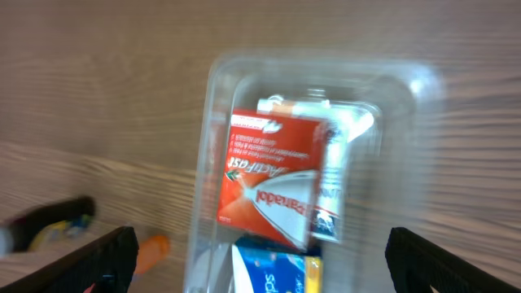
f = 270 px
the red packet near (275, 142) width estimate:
7 cm
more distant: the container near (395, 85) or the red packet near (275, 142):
the container
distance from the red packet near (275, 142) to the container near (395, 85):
13 cm
